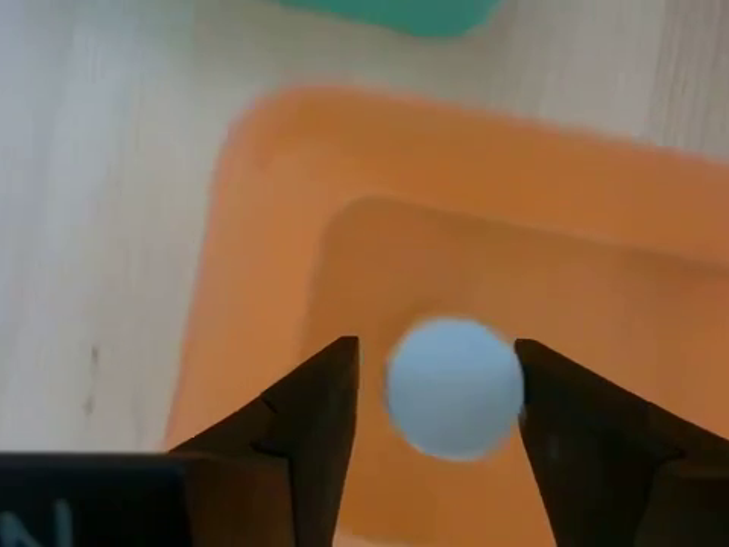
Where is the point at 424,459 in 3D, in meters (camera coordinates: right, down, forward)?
(0.019, 0.059, 0.155)

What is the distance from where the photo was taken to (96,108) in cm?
16.5

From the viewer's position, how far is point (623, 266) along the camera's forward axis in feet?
0.49

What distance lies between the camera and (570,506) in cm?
7.6

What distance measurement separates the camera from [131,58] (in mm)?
164

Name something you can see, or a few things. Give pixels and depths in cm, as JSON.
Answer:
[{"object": "white-capped bottle", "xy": [453, 386], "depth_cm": 9.1}]

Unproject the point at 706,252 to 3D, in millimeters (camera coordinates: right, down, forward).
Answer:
(108, -6, 147)

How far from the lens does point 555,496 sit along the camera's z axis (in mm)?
81

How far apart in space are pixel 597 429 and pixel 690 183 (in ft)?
0.39

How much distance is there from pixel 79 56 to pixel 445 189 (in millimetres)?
127

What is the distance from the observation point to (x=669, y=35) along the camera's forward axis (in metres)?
0.15

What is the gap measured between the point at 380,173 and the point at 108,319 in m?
0.10

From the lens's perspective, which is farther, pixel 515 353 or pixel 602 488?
pixel 515 353

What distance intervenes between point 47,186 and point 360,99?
0.11 meters

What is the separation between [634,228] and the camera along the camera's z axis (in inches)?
5.88

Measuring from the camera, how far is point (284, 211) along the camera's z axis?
15.9cm

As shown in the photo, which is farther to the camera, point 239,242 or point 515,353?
point 239,242
